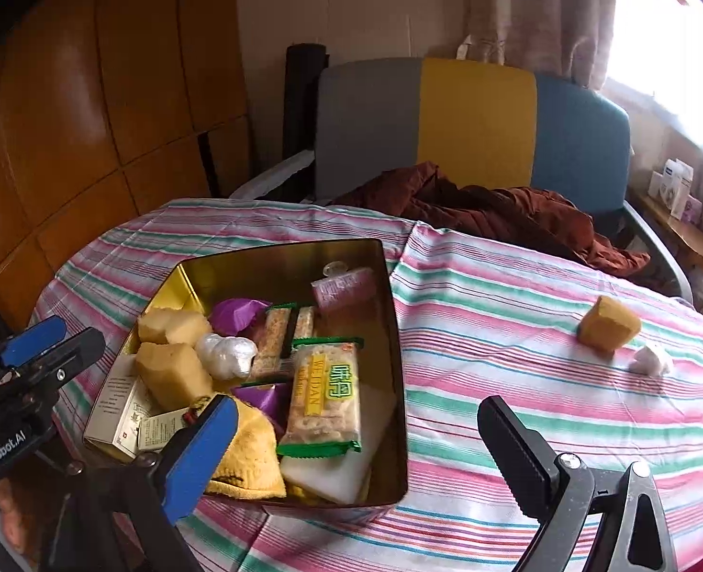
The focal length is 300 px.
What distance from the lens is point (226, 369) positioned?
236mm

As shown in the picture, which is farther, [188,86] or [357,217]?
[188,86]

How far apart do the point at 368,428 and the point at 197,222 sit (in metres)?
0.589

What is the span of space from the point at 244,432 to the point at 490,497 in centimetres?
18.3

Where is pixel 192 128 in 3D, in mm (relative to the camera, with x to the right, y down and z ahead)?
(-664, -674, 978)

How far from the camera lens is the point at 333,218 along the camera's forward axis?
0.505 metres

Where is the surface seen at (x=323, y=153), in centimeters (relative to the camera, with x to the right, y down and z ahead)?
(-10.4, -49.3, 101.7)

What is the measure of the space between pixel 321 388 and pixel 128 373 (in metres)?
0.186

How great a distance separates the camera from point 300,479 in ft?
0.530

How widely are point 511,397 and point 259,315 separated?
0.900ft

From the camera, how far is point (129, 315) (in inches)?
14.31

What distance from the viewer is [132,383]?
7.69 inches

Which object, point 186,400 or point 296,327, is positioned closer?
point 186,400

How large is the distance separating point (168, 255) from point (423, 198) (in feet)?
1.749

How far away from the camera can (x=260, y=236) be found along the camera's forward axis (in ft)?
1.605

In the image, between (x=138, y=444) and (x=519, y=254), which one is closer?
(x=138, y=444)

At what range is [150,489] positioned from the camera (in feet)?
0.156

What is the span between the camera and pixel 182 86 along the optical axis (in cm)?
85.0

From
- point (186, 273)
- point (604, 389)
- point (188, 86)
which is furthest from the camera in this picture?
point (188, 86)

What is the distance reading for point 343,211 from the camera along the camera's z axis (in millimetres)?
542

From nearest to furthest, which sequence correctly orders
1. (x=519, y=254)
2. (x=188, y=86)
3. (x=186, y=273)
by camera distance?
(x=186, y=273), (x=519, y=254), (x=188, y=86)

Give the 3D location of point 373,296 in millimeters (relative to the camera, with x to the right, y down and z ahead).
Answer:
(24, 12, 329)

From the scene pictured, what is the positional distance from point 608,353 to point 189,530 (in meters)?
0.469
